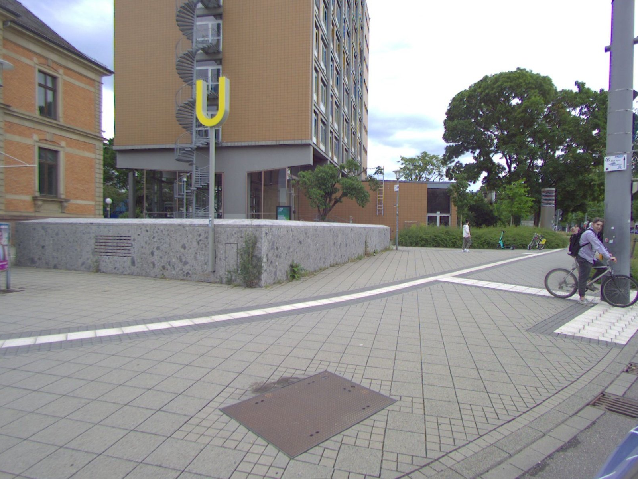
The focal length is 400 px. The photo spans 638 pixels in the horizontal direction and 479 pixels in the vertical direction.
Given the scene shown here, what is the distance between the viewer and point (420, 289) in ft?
28.7

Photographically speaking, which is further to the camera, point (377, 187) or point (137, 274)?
point (377, 187)

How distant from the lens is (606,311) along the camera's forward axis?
7.26 m

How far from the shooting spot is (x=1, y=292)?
7.42 meters

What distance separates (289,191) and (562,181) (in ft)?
94.3

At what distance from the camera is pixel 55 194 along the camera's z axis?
2313cm

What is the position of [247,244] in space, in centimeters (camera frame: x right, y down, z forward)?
(-154, 10, 862)

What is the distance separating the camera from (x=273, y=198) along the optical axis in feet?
119

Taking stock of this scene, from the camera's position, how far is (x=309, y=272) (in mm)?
10809

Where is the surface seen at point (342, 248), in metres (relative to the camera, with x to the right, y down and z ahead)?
(0.84, 0.31, 13.89)

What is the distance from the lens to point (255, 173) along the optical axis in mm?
39706

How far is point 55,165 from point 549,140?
153 ft

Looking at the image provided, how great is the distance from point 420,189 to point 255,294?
28.5 metres

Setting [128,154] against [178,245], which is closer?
[178,245]

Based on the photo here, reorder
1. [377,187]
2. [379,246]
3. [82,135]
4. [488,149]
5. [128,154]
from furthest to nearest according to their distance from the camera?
[488,149]
[128,154]
[377,187]
[82,135]
[379,246]

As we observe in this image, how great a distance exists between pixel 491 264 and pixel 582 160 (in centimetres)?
3445

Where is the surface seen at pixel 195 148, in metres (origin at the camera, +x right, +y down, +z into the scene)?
(-10.44, -7.45, 33.67)

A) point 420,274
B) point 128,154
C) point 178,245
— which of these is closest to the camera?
point 178,245

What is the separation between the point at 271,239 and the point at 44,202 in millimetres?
19573

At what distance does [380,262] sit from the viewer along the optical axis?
13968mm

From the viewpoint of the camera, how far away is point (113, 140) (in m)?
34.9

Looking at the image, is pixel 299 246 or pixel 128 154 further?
pixel 128 154

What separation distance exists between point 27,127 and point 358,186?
65.7ft
